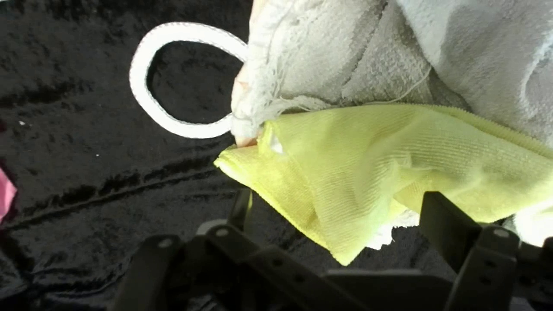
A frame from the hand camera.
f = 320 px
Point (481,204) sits 7 in from the camera.
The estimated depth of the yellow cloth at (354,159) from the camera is 8 in.
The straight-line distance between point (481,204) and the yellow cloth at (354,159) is 3 in.
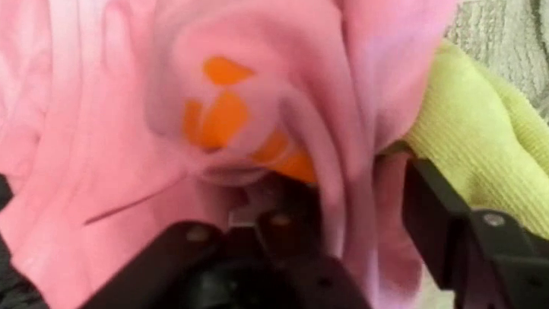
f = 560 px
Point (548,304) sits 4 in from the camera.
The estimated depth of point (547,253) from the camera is 5 in.
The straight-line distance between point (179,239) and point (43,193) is 4 in.
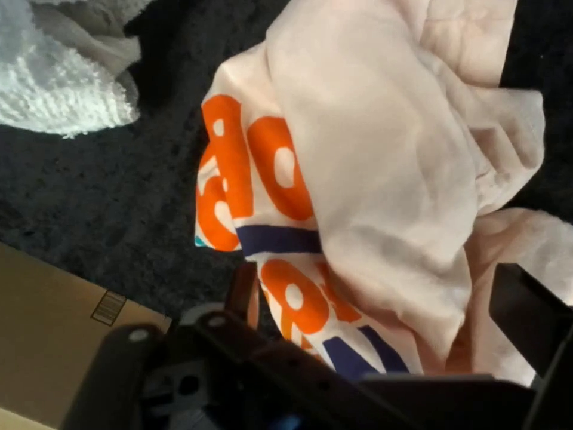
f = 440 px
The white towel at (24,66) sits 6 in from the camera.
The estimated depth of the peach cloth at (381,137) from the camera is 7 in.
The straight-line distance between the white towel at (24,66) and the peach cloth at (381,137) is 5 in.
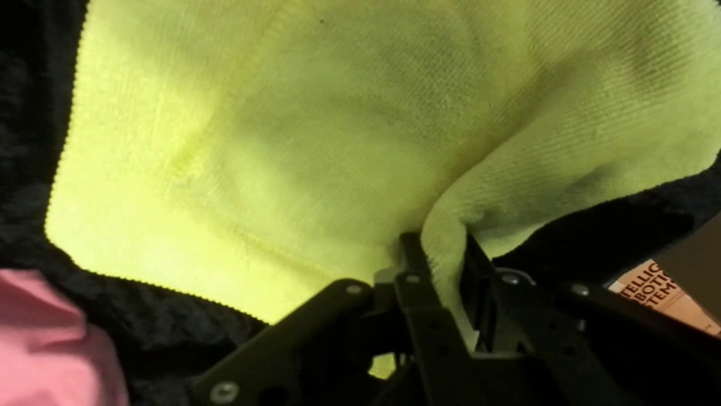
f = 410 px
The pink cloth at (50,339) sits 7 in from the camera.
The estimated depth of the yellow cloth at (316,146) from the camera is 6 in.
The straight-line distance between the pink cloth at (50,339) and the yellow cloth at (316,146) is 6 in.
